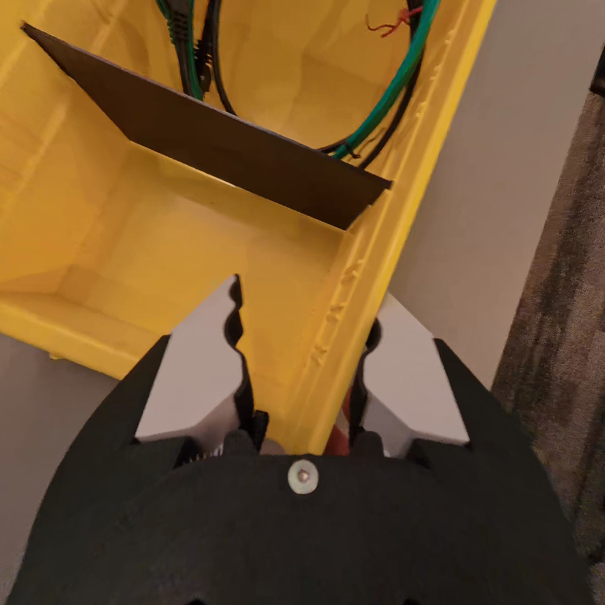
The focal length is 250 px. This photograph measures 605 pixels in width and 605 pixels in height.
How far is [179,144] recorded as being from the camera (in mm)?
169

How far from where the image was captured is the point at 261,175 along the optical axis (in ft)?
0.54

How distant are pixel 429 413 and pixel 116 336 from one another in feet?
0.57

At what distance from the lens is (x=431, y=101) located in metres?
0.12

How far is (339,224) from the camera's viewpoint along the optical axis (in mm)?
188

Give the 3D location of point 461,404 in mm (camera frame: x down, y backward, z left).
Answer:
(27, -68, -42)

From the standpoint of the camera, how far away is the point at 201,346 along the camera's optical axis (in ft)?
0.28

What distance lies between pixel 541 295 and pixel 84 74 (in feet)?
4.31

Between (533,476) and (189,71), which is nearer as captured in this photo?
(533,476)

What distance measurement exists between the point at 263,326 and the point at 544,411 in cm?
122.8

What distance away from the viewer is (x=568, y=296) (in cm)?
96.4

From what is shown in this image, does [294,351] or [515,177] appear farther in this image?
[515,177]

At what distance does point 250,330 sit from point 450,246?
0.580 feet

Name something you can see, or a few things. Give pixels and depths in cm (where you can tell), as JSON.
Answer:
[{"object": "divider", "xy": [229, 144], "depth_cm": 14.5}, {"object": "green ethernet cord", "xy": [402, 82]}, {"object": "yellow bin", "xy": [370, 278], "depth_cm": 10.8}, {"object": "black ethernet cord", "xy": [219, 82]}]

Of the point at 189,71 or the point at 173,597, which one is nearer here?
the point at 173,597

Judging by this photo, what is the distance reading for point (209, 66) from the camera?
182 mm

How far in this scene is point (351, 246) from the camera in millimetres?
155

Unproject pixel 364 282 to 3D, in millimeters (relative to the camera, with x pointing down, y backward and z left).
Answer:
(-9, -111, -27)
